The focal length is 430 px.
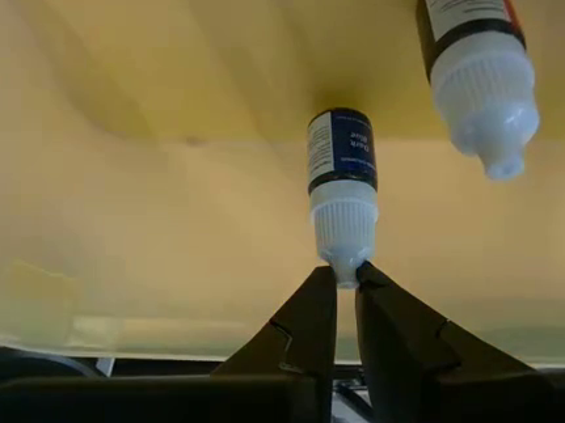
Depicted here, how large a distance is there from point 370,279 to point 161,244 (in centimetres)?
12.0

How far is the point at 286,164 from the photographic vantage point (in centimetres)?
14.6

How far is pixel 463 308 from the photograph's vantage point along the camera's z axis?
233mm

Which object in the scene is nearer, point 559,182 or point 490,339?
point 559,182

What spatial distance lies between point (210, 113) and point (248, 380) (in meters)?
0.105

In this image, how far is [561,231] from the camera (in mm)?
166

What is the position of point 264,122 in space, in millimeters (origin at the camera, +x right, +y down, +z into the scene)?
(-5, -27, 131)

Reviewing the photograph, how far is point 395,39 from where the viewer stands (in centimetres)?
10.5

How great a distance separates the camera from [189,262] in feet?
0.671

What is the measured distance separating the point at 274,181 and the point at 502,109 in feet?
0.308

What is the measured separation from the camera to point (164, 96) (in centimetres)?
12.6

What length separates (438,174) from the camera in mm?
144

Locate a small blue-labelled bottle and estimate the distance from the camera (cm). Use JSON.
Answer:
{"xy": [338, 181], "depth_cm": 10.3}

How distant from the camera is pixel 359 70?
4.45 inches

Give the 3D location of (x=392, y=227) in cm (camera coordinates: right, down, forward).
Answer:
(4.5, 0.6, 17.2)

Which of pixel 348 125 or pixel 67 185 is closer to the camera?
pixel 348 125

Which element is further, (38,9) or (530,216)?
(530,216)

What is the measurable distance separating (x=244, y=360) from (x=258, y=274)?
0.150 m
